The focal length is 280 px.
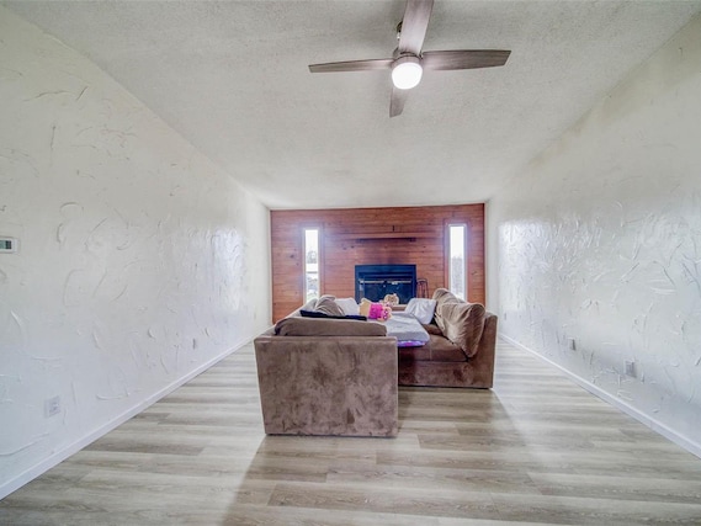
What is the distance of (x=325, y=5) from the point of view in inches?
58.1

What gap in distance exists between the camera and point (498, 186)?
4615mm

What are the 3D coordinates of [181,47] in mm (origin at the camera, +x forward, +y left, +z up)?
(1709, 1046, 1333)

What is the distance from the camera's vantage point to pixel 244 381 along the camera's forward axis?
2936 mm

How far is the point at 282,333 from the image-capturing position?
2015mm

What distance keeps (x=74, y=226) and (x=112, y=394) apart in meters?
1.25

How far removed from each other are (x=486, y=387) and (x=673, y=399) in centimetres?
120

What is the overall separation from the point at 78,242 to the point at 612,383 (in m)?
4.13

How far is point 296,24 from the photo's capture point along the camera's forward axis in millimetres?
1577

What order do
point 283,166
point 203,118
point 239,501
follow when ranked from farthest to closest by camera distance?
point 283,166 → point 203,118 → point 239,501

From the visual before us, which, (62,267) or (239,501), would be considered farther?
(62,267)

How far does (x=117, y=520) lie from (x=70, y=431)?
0.82 metres

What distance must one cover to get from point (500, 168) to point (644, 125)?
1.81m

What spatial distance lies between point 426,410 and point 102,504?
2.07m

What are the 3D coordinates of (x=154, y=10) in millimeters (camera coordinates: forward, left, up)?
(1465, 1042, 1341)

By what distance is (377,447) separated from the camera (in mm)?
1824

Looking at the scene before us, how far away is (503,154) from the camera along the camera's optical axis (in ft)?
11.1

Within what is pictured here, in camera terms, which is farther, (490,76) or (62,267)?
(490,76)

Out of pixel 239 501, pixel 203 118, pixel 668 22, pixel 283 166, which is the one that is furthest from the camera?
pixel 283 166

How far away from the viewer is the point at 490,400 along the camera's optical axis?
246 centimetres

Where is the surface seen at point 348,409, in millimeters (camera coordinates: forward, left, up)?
(1932, 20, -1010)

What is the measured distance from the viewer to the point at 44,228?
5.32ft

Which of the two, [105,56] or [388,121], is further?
[388,121]
